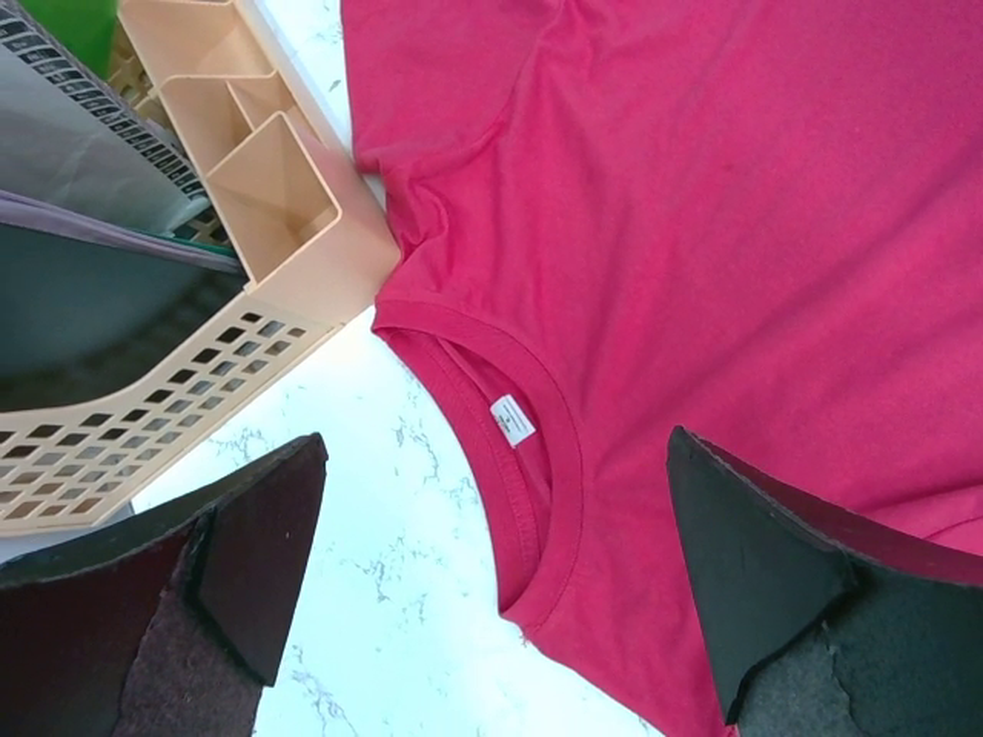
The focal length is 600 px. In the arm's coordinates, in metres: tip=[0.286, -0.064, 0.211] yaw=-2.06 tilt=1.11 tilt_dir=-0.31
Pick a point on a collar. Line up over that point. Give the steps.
Collar: pixel (522, 446)
Going straight down, the gripper lands at: (623, 470)
Offset right in the image ≈ -0.055 m
Offset up in the image ≈ 0.015 m
Image right, in the arm's axes = (cos(yaw), sin(yaw)) = (cos(-2.06), sin(-2.06)) = (-0.470, -0.883)
Image up, in the arm's axes = (-sin(yaw), cos(yaw)) = (0.883, -0.470)
Move = offset right × image right + offset up × image up = -0.055 × (-0.470, -0.883) + 0.015 × (0.883, -0.470) = (0.039, 0.042) m
Target = tip + move = (0.286, -0.064) + (0.039, 0.042) = (0.325, -0.022) m
Length of the move = √(0.039² + 0.042²) = 0.057 m
Lined up before moving (within 0.02 m)? 0.057 ≥ 0.02, so no
